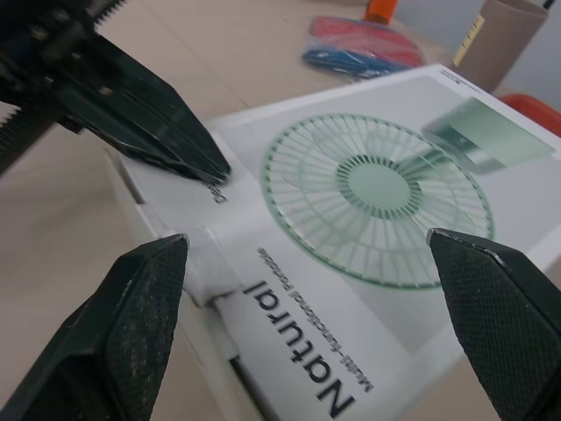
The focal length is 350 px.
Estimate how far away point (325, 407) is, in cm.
10.3
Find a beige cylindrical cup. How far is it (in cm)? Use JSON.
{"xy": [505, 25], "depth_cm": 39.0}
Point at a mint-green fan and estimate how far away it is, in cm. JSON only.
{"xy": [357, 186], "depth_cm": 16.7}
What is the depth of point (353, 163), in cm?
17.8
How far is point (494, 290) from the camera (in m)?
0.07
